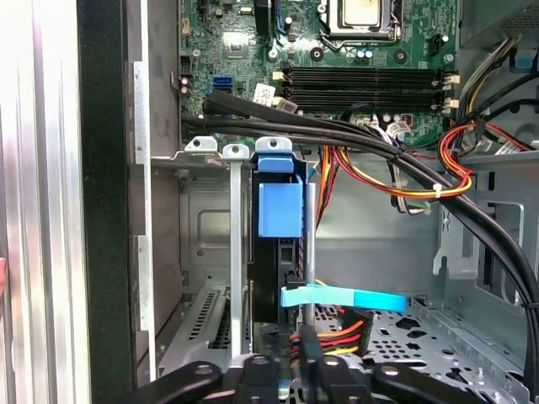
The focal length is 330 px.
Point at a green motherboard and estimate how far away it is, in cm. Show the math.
Location: (220, 39)
Edge pixels: (183, 56), (453, 56)
Apparent size = 453 - 183 = 270 px
Real size ≈ 24.0 cm
Depth = focal length * real size / apparent size = 330 * 24.0 / 270 = 29.3 cm
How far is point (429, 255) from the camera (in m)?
0.33
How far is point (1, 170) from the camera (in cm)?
30.8
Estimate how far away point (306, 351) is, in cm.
12.3
